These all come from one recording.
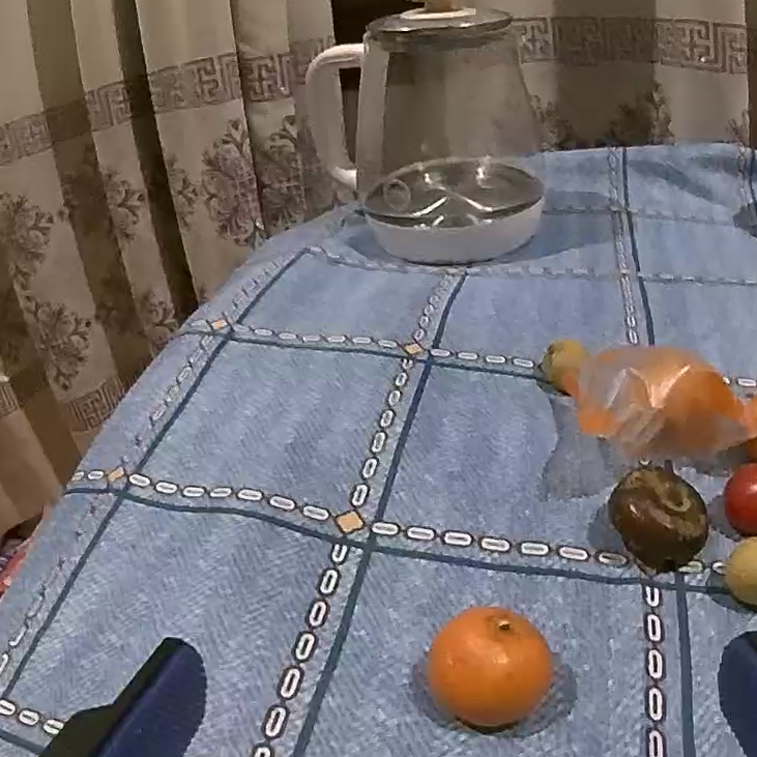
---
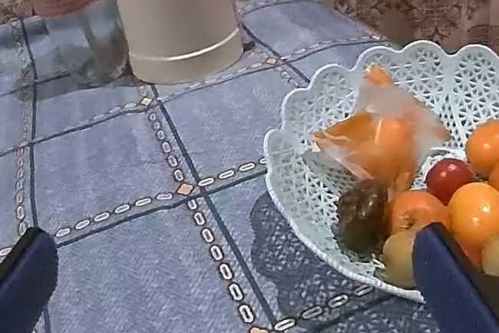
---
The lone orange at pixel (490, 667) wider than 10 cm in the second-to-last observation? no
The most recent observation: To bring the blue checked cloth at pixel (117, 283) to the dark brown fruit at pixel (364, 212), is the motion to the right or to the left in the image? right
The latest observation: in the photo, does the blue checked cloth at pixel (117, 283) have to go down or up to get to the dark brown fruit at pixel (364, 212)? up
